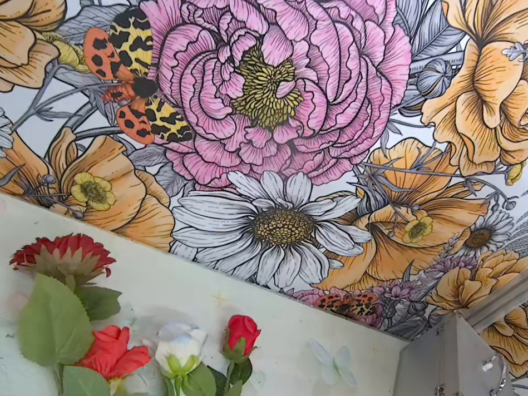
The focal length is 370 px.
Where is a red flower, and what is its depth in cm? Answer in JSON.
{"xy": [112, 359], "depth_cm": 40.3}
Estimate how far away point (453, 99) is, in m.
0.54
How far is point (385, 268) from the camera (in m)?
0.76
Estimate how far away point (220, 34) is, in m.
0.43
